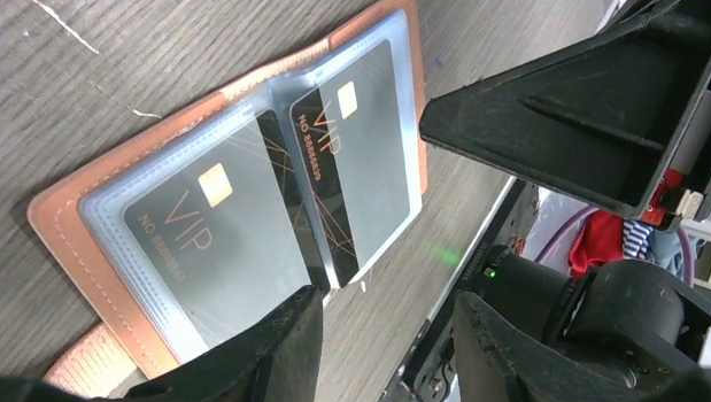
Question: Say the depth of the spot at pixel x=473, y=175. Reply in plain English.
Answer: From the lens, the spot at pixel x=473, y=175 is about 317 mm away.

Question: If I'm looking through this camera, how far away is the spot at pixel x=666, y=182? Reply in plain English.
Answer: The depth of the spot at pixel x=666, y=182 is 161 mm.

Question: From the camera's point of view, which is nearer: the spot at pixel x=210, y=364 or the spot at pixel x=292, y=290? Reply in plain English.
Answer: Between the spot at pixel x=210, y=364 and the spot at pixel x=292, y=290, the one more in the foreground is the spot at pixel x=210, y=364.

